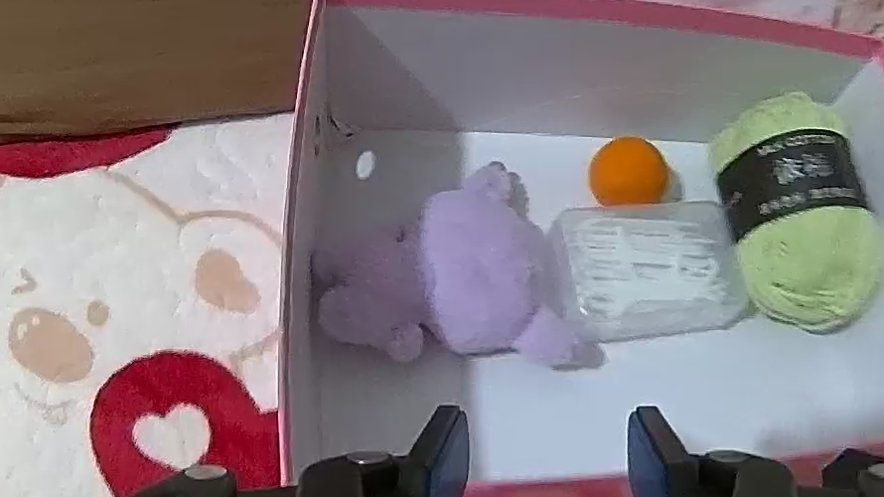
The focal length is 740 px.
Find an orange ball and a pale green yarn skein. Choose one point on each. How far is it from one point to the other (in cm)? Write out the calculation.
Orange ball: at (629, 172), depth ~ 36.2 cm
Pale green yarn skein: at (806, 245), depth ~ 33.3 cm
Difference across the image ~ 8.8 cm
Depth difference = 36.2 - 33.3 = 2.9 cm
Total distance = sqrt(difference across the image**2 + depth difference**2) = sqrt(8.8**2 + 2.9**2) = 9.3 cm
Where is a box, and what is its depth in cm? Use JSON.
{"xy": [611, 11], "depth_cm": 31.6}
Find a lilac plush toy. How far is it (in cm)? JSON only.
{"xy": [468, 274], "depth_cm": 31.7}
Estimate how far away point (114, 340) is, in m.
0.304
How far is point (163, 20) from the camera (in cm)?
30.7
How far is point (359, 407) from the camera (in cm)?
31.4
